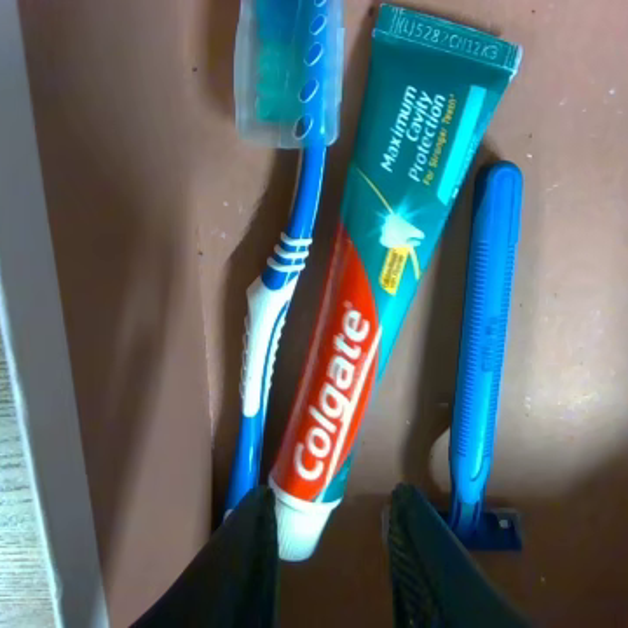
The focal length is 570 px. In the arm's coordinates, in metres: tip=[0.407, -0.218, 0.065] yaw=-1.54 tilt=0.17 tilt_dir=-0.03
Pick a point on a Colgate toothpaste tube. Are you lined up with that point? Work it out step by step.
Colgate toothpaste tube: at (379, 262)
Where the gripper would land: (333, 388)
Gap right in the image: about 0.011 m
Gap up in the image: about 0.033 m
Image right, in the arm's axes = (cos(yaw), sin(yaw)) = (cos(-1.54), sin(-1.54)) = (0.031, -1.000)
Image up, in the arm's axes = (-sin(yaw), cos(yaw)) = (1.000, 0.031)
Move = gap right * image right + gap up * image up = 0.011 * (0.031, -1.000) + 0.033 * (1.000, 0.031) = (0.033, -0.010) m
New position = tip + move = (0.407, -0.218) + (0.033, -0.010) = (0.440, -0.228) m
Distance to move = sqrt(0.033^2 + (-0.010)^2) = 0.034 m
Lined up (within 0.02 m)? 0.034 >= 0.02, so no
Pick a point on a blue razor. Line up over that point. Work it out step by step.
Blue razor: at (487, 332)
Where the gripper would land: (333, 388)
Gap right in the image: about 0.040 m
Gap up in the image: about 0.014 m
Image right, in the arm's axes = (cos(yaw), sin(yaw)) = (cos(-1.54), sin(-1.54)) = (0.031, -1.000)
Image up, in the arm's axes = (-sin(yaw), cos(yaw)) = (1.000, 0.031)
Move = gap right * image right + gap up * image up = 0.040 * (0.031, -1.000) + 0.014 * (1.000, 0.031) = (0.015, -0.040) m
New position = tip + move = (0.407, -0.218) + (0.015, -0.040) = (0.422, -0.258) m
Distance to move = sqrt(0.015^2 + (-0.040)^2) = 0.043 m
Already lined up (within 0.02 m)? 0.043 >= 0.02, so no
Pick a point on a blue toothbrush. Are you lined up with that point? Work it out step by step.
Blue toothbrush: at (276, 299)
Where the gripper would land: (333, 388)
Gap right in the image: about -0.014 m
Gap up in the image: about 0.021 m
Image right, in the arm's axes = (cos(yaw), sin(yaw)) = (cos(-1.54), sin(-1.54)) = (0.031, -1.000)
Image up, in the arm's axes = (-sin(yaw), cos(yaw)) = (1.000, 0.031)
Move = gap right * image right + gap up * image up = -0.014 * (0.031, -1.000) + 0.021 * (1.000, 0.031) = (0.021, 0.015) m
New position = tip + move = (0.407, -0.218) + (0.021, 0.015) = (0.428, -0.203) m
Distance to move = sqrt(0.021^2 + 0.015^2) = 0.026 m
Lined up (within 0.02 m)? 0.026 >= 0.02, so no
